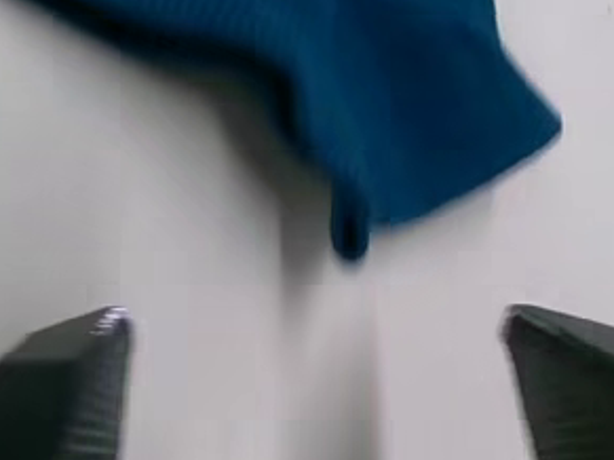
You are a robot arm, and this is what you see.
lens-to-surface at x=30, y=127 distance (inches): 4.0
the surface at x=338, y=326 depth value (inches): 5.2
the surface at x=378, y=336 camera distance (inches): 5.3
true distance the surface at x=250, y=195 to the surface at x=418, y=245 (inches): 1.4
